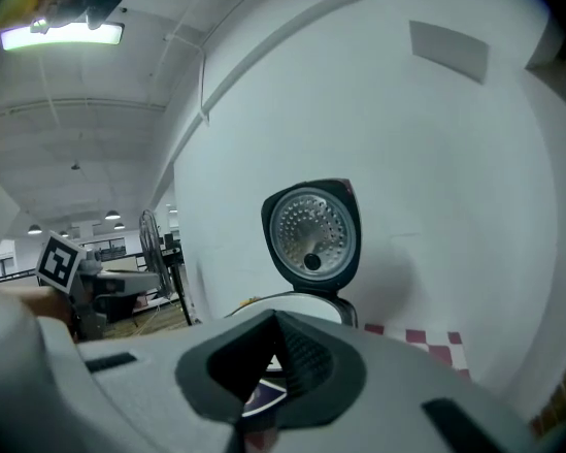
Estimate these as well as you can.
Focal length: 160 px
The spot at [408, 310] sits 36.9 centimeters from the camera.
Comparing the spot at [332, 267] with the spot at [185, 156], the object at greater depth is the spot at [185, 156].
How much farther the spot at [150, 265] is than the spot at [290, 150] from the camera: 49.4 centimeters.
